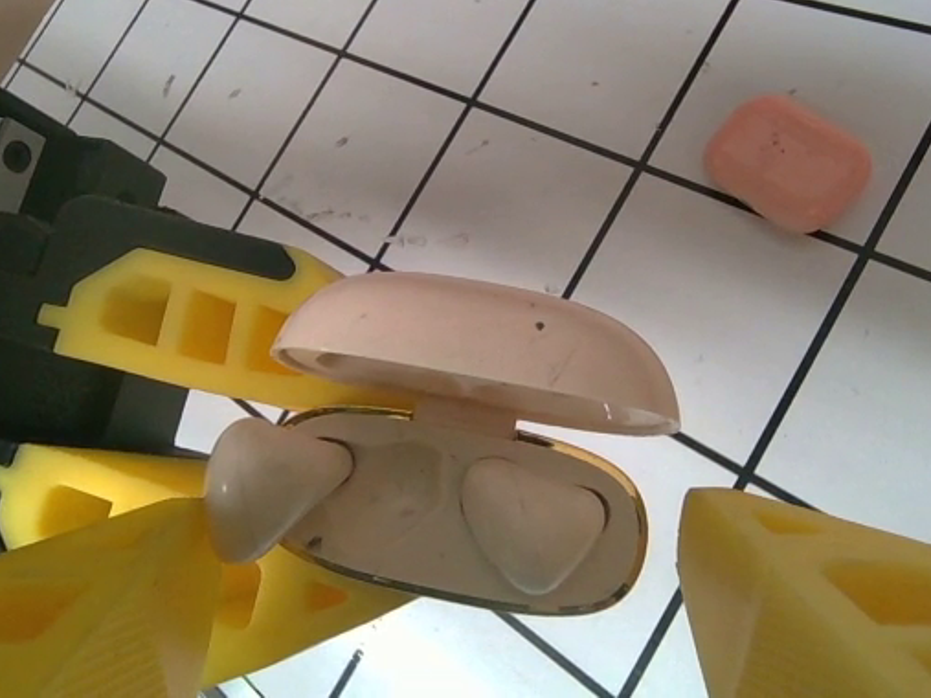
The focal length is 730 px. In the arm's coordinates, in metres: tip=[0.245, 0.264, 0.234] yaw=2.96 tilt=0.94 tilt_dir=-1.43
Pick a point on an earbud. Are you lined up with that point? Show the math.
Earbud: at (270, 472)
Where the gripper would land if it went straight down: (447, 532)
Gap right in the picture ≈ -0.014 m
Gap up in the picture ≈ 0.007 m
Picture right, in the arm's axes = (cos(yaw), sin(yaw)) = (cos(2.96), sin(2.96)) = (-0.984, 0.181)
Picture up, in the arm's axes = (-sin(yaw), cos(yaw)) = (-0.181, -0.984)
Move = gap right · picture right + gap up · picture up = -0.014 · (-0.984, 0.181) + 0.007 · (-0.181, -0.984) = (0.013, -0.009) m
Goal = tip + move = (0.245, 0.264) + (0.013, -0.009) = (0.258, 0.255) m
Distance to move = √(0.013² + (-0.009)²) = 0.016 m
Lined up (within 0.02 m)? 0.016 < 0.02, so yes
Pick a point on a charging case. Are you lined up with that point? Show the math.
Charging case: at (487, 357)
Where the gripper would land if it went straight down: (447, 532)
Gap right in the picture ≈ 0.012 m
Gap up in the picture ≈ 0.018 m
Picture right, in the arm's axes = (cos(yaw), sin(yaw)) = (cos(2.96), sin(2.96)) = (-0.984, 0.181)
Picture up, in the arm's axes = (-sin(yaw), cos(yaw)) = (-0.181, -0.984)
Move = gap right · picture right + gap up · picture up = 0.012 · (-0.984, 0.181) + 0.018 · (-0.181, -0.984) = (-0.015, -0.016) m
Goal = tip + move = (0.245, 0.264) + (-0.015, -0.016) = (0.230, 0.248) m
Distance to move = √((-0.015)² + (-0.016)²) = 0.022 m
Lined up (within 0.02 m)? 0.022 ≥ 0.02, so no
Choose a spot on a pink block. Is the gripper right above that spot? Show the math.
Pink block: at (775, 155)
Where the gripper would land if it went straight down: (447, 532)
Gap right in the picture ≈ 0.065 m
Gap up in the picture ≈ 0.150 m
Picture right, in the arm's axes = (cos(yaw), sin(yaw)) = (cos(2.96), sin(2.96)) = (-0.984, 0.181)
Picture up, in the arm's axes = (-sin(yaw), cos(yaw)) = (-0.181, -0.984)
Move = gap right · picture right + gap up · picture up = 0.065 · (-0.984, 0.181) + 0.150 · (-0.181, -0.984) = (-0.091, -0.136) m
Goal = tip + move = (0.245, 0.264) + (-0.091, -0.136) = (0.154, 0.128) m
Distance to move = √((-0.091)² + (-0.136)²) = 0.164 m
Lined up (within 0.02 m)? 0.164 ≥ 0.02, so no
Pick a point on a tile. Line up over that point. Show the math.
Tile: at (601, 56)
Where the gripper would land if it went straight down: (447, 532)
Gap right in the picture ≈ 0.000 m
Gap up in the picture ≈ 0.234 m
Picture right, in the arm's axes = (cos(yaw), sin(yaw)) = (cos(2.96), sin(2.96)) = (-0.984, 0.181)
Picture up, in the arm's axes = (-sin(yaw), cos(yaw)) = (-0.181, -0.984)
Move = gap right · picture right + gap up · picture up = 0.000 · (-0.984, 0.181) + 0.234 · (-0.181, -0.984) = (-0.042, -0.230) m
Goal = tip + move = (0.245, 0.264) + (-0.042, -0.230) = (0.203, 0.034) m
Distance to move = √((-0.042)² + (-0.230)²) = 0.234 m
Lined up before the move (within 0.02 m)? 0.234 ≥ 0.02, so no
